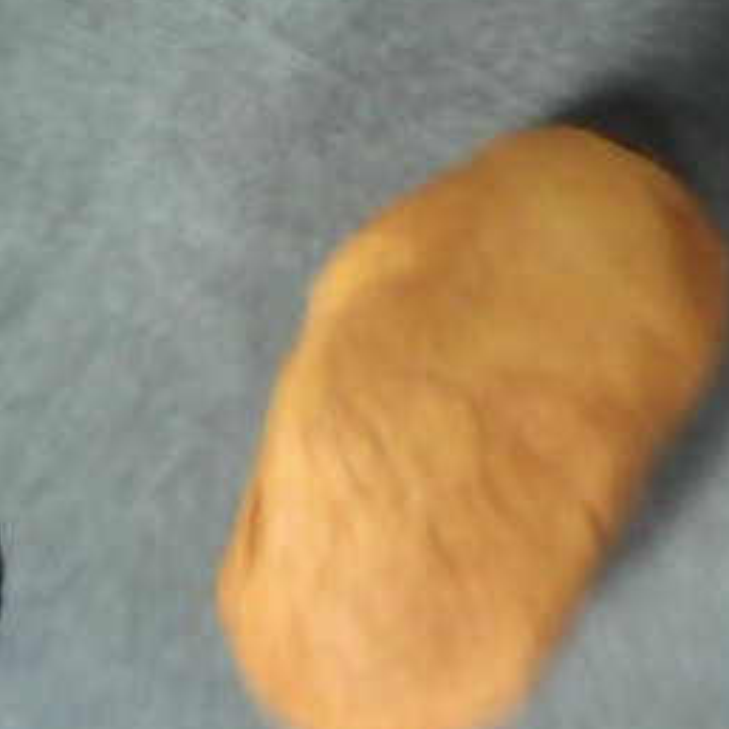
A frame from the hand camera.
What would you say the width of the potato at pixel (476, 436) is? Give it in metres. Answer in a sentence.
The width across the potato at pixel (476, 436) works out to 0.048 m.
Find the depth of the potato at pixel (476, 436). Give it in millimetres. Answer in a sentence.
Seen from the camera, the potato at pixel (476, 436) lies at a depth of 155 mm.
